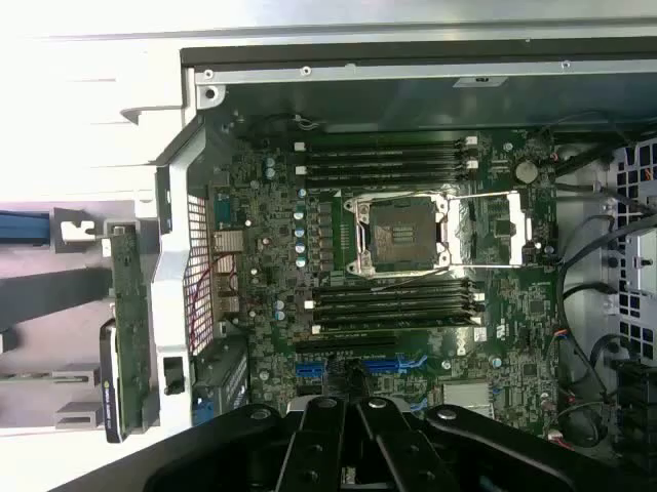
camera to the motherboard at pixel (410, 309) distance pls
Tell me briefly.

Approximately 0.36 m.

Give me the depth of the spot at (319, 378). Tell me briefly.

0.36 m, roughly.

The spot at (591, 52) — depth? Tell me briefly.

Maybe 0.21 m.

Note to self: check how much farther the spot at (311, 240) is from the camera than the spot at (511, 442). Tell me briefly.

It's 0.27 m farther away.

